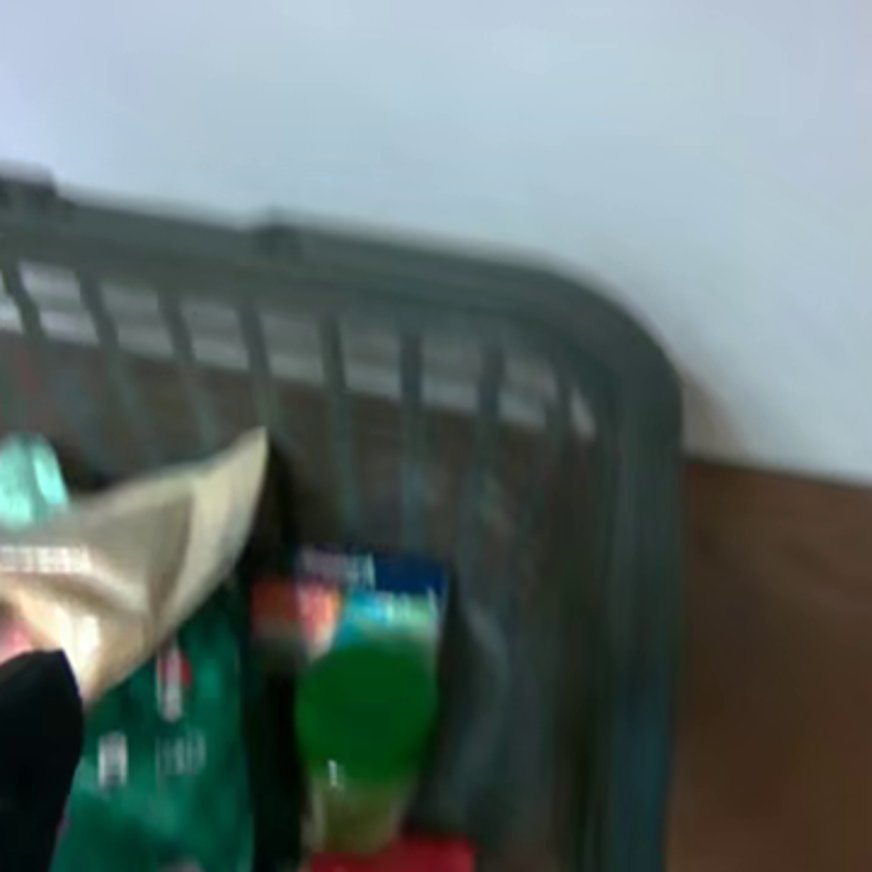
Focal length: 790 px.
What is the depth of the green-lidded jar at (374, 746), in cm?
35.8
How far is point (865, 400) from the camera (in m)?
0.561
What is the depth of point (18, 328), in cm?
36.9
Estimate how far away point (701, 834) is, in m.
0.459
